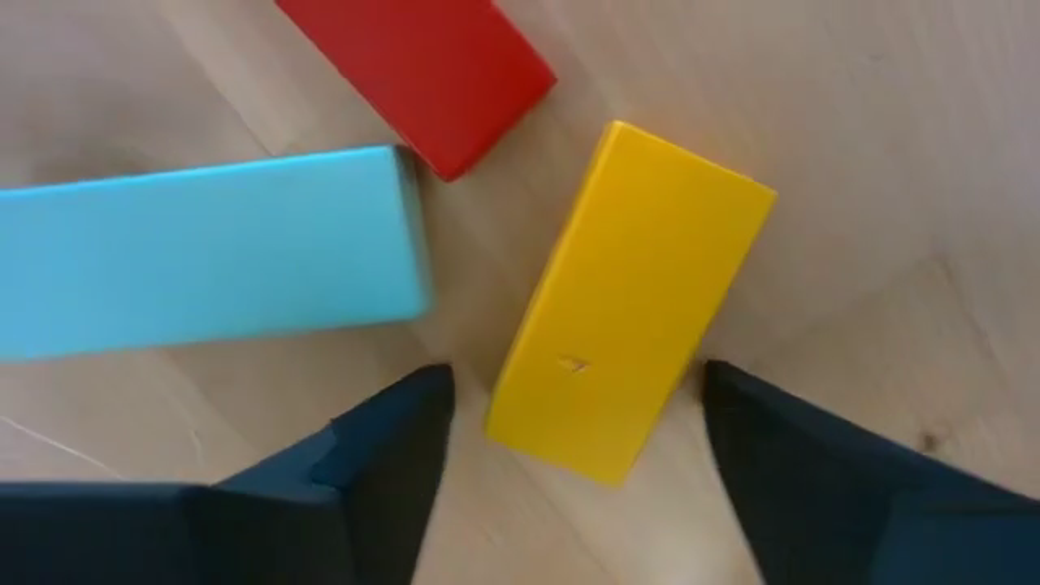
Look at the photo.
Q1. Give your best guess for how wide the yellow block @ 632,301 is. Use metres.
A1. Something like 0.032 metres.

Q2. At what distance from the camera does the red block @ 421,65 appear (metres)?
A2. Close to 0.086 metres.

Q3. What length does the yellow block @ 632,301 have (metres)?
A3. 0.063 metres, roughly.

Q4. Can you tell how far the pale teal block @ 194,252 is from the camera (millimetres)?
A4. The depth is 95 millimetres.

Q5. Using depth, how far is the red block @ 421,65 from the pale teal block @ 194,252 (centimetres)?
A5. Around 5.3 centimetres.

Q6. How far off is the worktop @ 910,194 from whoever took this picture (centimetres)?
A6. The depth is 10.3 centimetres.

